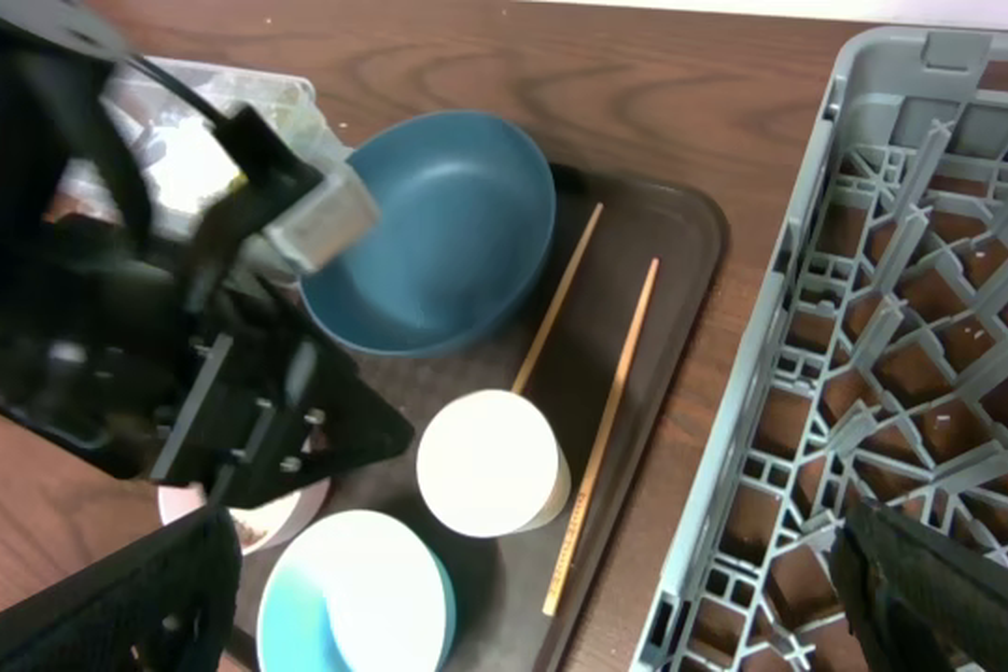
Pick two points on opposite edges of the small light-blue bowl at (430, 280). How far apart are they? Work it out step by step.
True size ≈ 19.3 cm
Opposite edges: (392, 353), (483, 114)
Size in pixels = √((483 - 392)² + (353 - 114)²) = 256 px
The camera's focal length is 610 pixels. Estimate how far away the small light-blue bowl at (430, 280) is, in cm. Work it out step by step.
Depth = focal length × true size / size in pixels = 610 × 19.3 / 256 = 46.0 cm
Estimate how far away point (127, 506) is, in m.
0.473
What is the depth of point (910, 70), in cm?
34.1
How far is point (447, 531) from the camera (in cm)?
39.3
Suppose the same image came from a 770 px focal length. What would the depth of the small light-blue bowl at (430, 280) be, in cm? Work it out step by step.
Depth = focal length × true size / size in pixels = 770 × 19.3 / 256 = 58.1 cm
